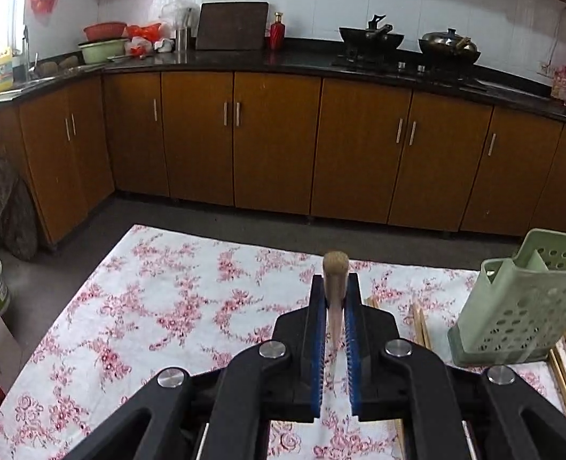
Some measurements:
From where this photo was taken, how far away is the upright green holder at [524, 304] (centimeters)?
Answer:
The upright green holder at [524, 304] sits about 22.2 cm away.
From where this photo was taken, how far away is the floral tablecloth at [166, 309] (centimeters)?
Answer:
The floral tablecloth at [166, 309] sits about 34.6 cm away.
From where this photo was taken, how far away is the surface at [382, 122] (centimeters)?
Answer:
The surface at [382, 122] sits about 125.1 cm away.
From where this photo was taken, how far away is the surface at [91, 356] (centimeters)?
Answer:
The surface at [91, 356] sits about 27.9 cm away.
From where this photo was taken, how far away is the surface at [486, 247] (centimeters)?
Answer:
The surface at [486, 247] sits about 144.0 cm away.
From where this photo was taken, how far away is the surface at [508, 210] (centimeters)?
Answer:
The surface at [508, 210] sits about 134.0 cm away.
